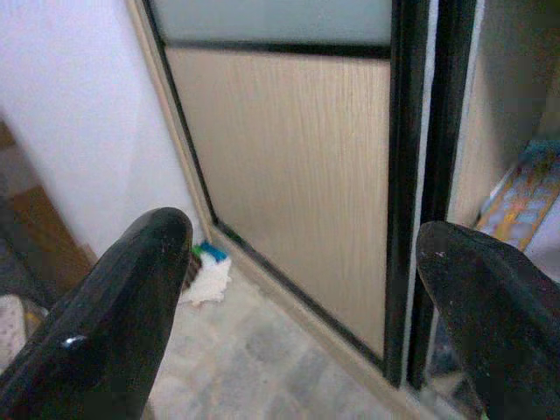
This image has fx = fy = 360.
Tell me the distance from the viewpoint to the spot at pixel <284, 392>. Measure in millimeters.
829

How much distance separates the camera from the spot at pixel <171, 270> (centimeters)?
8.3

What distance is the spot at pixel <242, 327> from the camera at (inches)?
38.9

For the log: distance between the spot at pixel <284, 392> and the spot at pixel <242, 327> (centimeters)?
22.1

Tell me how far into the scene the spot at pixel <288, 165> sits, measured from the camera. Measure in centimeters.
68.8

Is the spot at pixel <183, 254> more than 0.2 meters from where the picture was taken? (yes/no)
no

